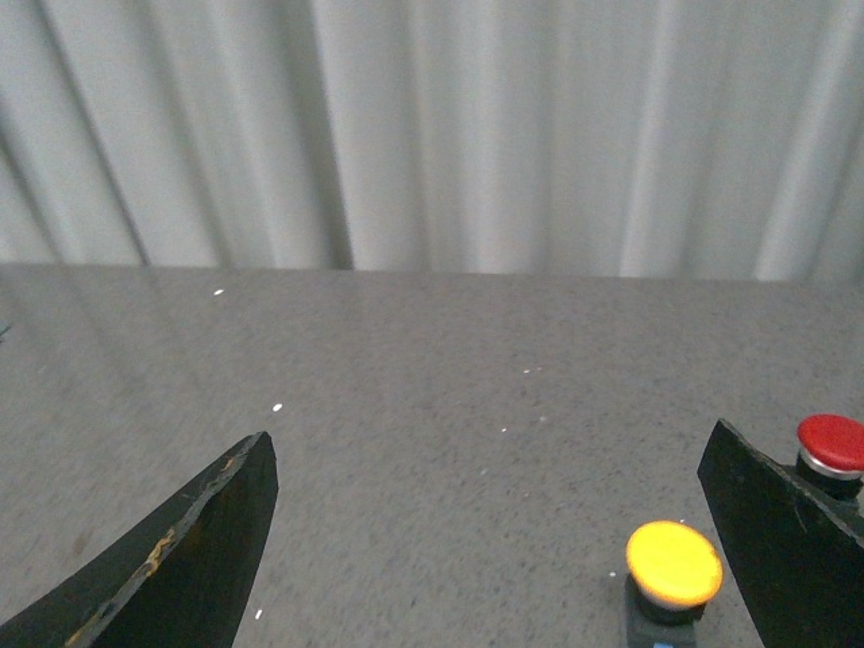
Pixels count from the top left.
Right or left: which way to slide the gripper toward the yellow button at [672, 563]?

Right

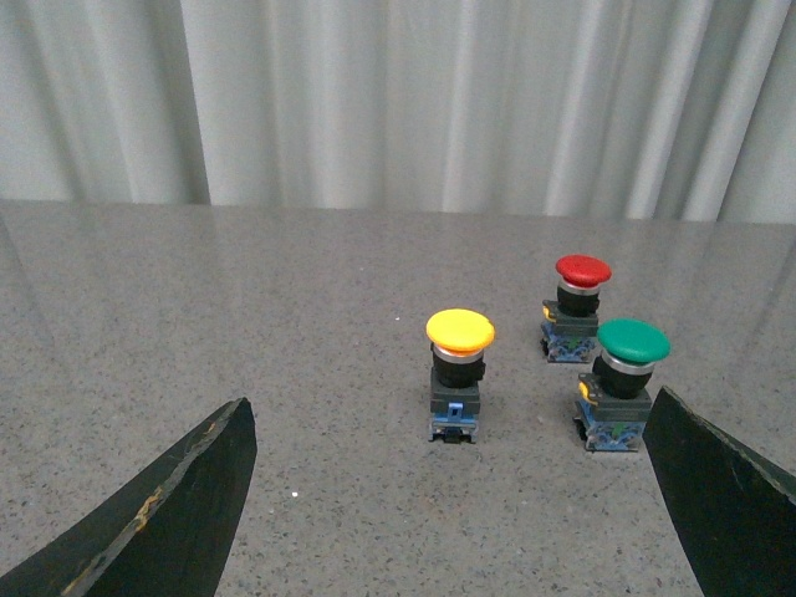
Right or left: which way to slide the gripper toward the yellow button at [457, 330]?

Right

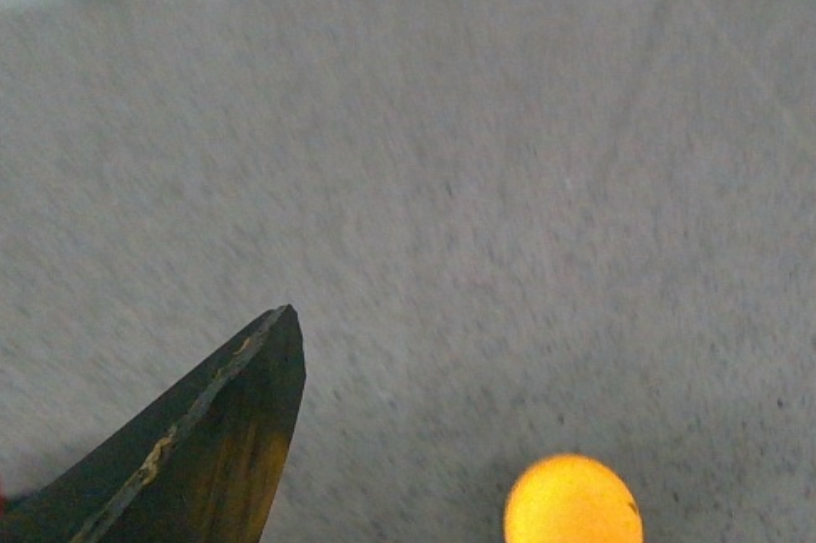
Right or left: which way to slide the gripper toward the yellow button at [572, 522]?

Right

